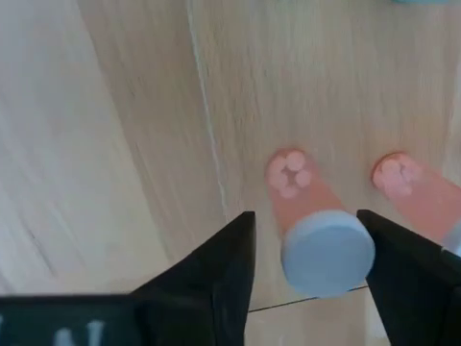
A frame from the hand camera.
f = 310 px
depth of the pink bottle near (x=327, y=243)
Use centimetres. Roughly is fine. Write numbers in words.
eight centimetres
